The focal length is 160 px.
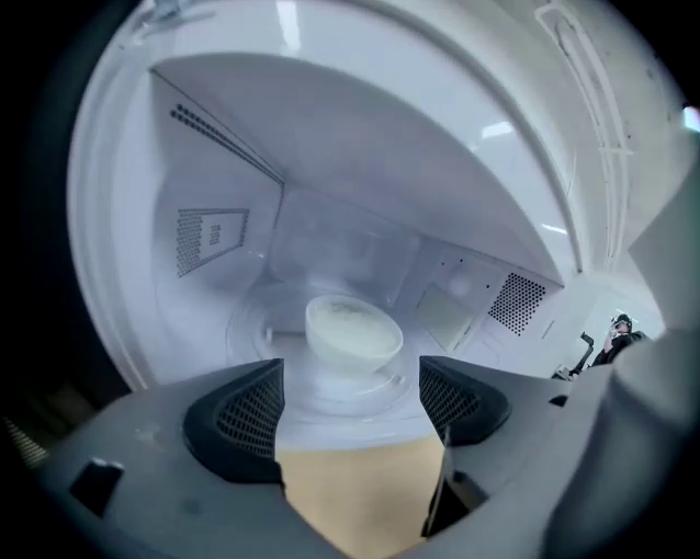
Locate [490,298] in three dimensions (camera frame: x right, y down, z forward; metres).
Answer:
(0.178, 0.025, 0.171)

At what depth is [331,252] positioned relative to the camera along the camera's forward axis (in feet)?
0.956

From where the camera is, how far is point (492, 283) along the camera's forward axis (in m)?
0.172

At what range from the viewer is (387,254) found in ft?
0.999

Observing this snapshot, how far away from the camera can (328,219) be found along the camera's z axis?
27.0cm

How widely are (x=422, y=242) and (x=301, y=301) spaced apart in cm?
24.5

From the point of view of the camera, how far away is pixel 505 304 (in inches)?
6.01

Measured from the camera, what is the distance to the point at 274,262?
0.915 feet

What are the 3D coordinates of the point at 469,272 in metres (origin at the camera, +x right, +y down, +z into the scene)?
(0.170, -0.010, 0.206)

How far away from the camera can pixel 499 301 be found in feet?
0.524

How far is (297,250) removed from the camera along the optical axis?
281 millimetres

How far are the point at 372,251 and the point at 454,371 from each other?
25.7cm

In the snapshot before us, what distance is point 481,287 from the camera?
18.6cm

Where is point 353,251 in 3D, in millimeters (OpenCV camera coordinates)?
(7, -51, 295)
